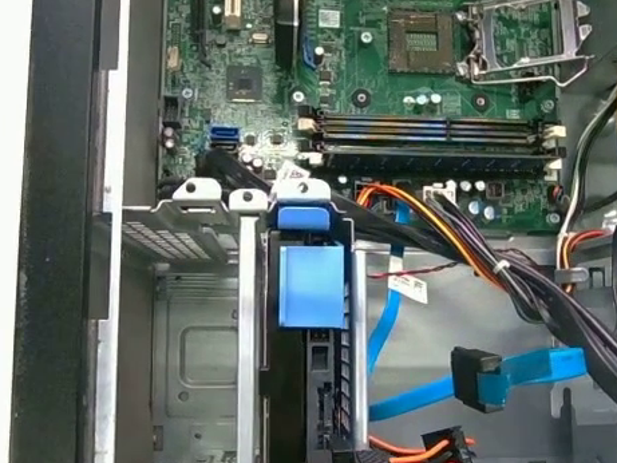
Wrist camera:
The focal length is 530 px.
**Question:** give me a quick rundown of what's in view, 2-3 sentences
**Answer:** It's the inside of an open desktop computer case, with a green motherboard at the top and an uncovered CPU socket whose metal latch is swung open. Below it there's a metal drive bay with a bright blue plastic piece, plus flat blue cables and bundles of black, orange and yellow wires on the right. A dark edge and a white surface are visible along the left side.

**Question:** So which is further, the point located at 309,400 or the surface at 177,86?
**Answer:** The surface at 177,86

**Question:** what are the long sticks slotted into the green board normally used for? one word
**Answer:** Memory

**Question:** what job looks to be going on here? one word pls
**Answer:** Disassembly

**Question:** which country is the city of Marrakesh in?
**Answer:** Morocco

